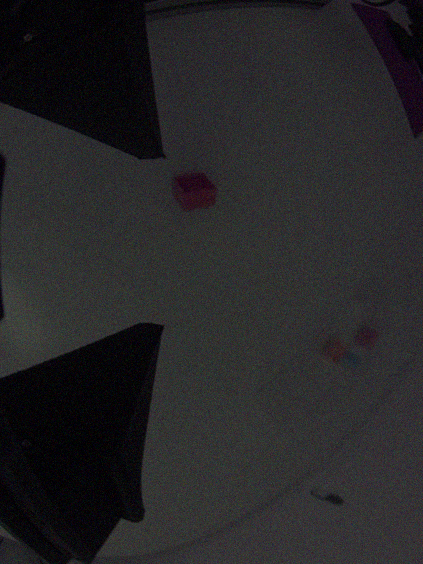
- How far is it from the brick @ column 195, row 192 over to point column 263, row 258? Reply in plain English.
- About 4.8 inches apart.
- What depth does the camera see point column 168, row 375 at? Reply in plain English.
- Close to 11.5 inches.
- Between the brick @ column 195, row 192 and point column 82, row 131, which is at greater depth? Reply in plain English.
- It's the brick @ column 195, row 192.
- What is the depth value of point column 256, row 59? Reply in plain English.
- Around 9.4 inches.
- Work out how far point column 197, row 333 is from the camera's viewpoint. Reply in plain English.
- Its depth is about 11.5 inches.
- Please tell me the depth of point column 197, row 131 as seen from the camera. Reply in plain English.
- 9.4 inches, roughly.
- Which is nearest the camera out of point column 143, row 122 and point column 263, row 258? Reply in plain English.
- That's point column 143, row 122.
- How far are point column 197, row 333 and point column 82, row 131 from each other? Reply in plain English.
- Around 9.5 inches, point to point.
